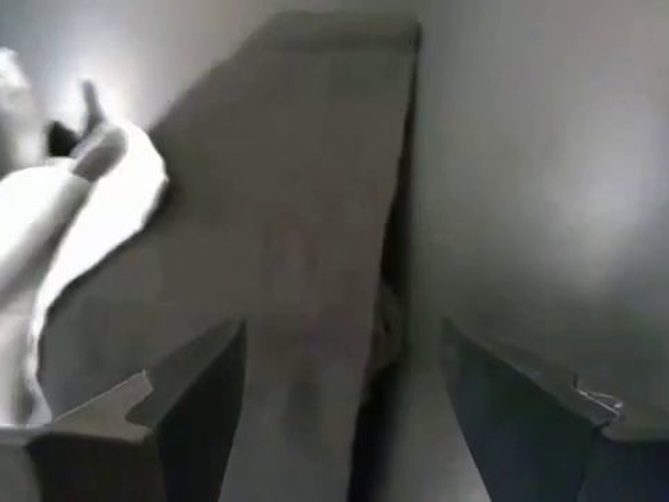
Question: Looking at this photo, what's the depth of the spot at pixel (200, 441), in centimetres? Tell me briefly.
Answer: Seen from the camera, the spot at pixel (200, 441) lies at a depth of 7.1 cm.

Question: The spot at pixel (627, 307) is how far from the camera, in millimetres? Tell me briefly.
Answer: Looking through the camera, the spot at pixel (627, 307) is about 151 mm away.

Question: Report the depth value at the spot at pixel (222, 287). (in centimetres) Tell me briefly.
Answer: The range from the camera to the spot at pixel (222, 287) is 16.2 cm.

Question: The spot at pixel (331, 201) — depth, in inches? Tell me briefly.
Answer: The spot at pixel (331, 201) sits 6.7 in from the camera.

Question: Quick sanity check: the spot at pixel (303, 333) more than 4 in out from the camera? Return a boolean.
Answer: true

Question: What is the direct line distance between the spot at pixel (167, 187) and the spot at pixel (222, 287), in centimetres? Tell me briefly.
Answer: Between the spot at pixel (167, 187) and the spot at pixel (222, 287), the distance is 4.8 cm.

